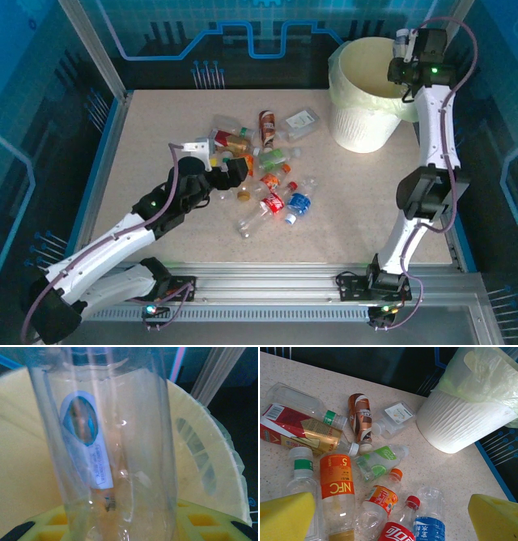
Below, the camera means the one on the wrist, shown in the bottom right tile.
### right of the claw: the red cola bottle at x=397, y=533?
yes

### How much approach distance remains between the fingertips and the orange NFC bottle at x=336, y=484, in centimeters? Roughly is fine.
14 cm

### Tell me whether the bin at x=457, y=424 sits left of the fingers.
no

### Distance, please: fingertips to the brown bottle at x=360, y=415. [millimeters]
325 mm

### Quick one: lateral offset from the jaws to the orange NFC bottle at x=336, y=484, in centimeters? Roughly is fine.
9 cm left

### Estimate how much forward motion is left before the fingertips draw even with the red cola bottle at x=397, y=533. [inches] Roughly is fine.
4 in

